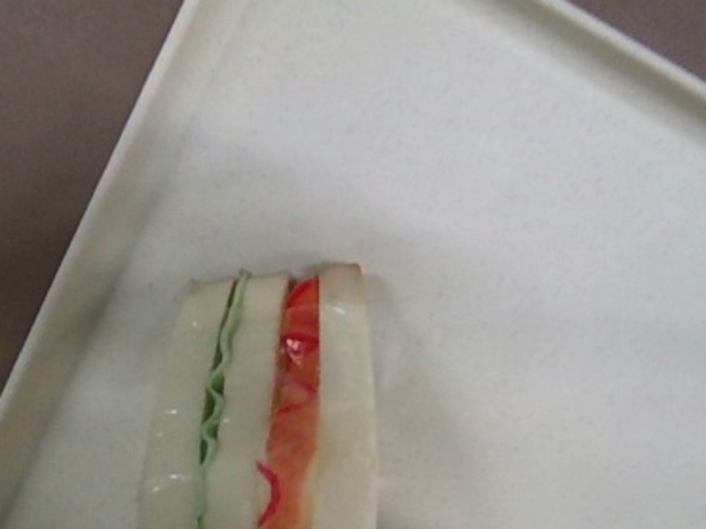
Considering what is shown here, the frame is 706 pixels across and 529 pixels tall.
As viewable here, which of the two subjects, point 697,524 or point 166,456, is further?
point 697,524

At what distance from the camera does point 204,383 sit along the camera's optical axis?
0.149 m

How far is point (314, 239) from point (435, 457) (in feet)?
0.225

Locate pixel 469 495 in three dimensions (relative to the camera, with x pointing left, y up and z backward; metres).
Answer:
(-0.033, -0.065, -0.200)

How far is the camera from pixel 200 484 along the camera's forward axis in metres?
0.137

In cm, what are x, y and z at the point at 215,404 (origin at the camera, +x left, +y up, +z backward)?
(2.8, -2.8, -14.6)

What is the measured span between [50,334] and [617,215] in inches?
6.16

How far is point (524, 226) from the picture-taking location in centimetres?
19.6

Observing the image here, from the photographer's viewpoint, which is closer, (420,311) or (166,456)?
(166,456)

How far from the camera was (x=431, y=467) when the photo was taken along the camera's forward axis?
20.0 centimetres

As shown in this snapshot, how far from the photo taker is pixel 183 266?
201 millimetres

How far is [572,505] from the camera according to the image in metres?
0.199

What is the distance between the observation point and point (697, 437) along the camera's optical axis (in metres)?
0.197

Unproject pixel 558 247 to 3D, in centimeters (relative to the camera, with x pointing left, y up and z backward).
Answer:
(-5.4, 0.4, -19.6)

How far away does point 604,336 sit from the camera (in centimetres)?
19.7

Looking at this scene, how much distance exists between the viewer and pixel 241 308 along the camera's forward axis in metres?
0.160

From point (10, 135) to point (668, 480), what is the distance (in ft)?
0.663

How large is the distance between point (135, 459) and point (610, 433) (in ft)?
0.436

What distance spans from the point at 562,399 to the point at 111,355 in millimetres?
125

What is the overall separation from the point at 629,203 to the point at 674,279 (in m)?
0.024

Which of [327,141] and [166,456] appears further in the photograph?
[327,141]
